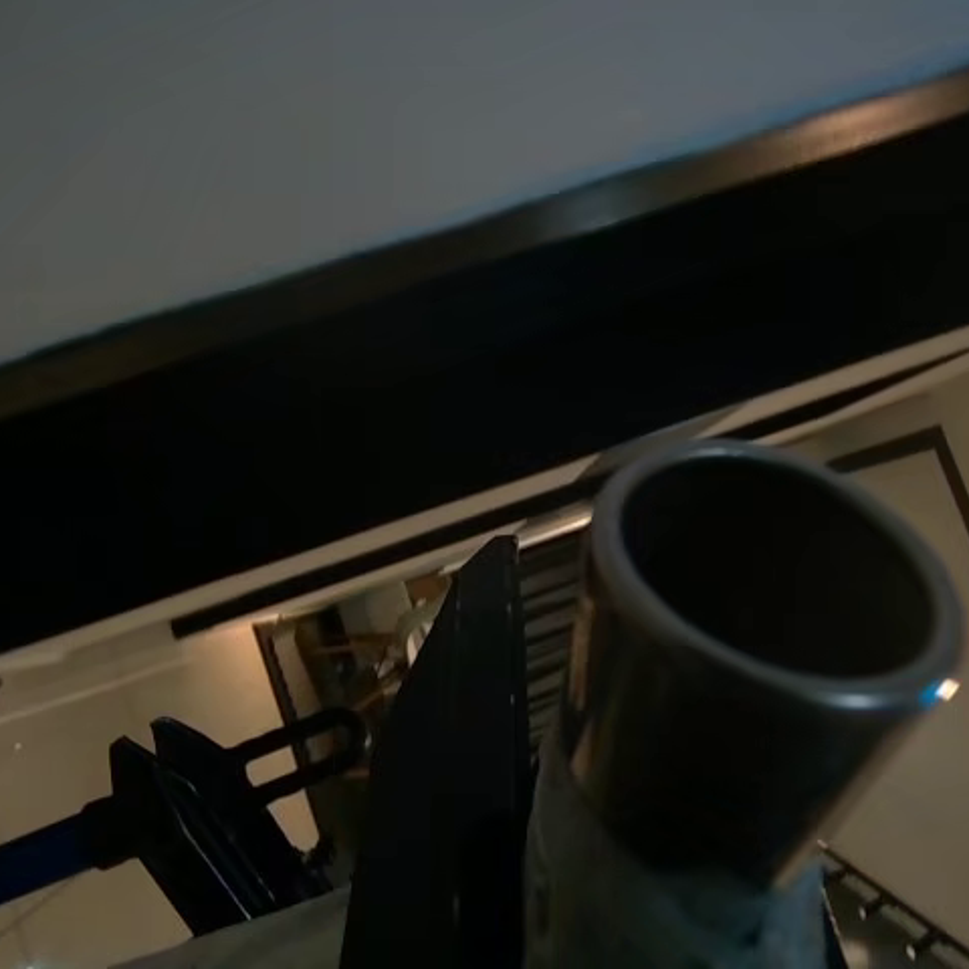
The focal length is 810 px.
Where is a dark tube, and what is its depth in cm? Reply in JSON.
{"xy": [770, 624], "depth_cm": 7.3}
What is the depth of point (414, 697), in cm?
7.6
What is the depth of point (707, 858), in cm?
6.0
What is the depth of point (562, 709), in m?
0.07
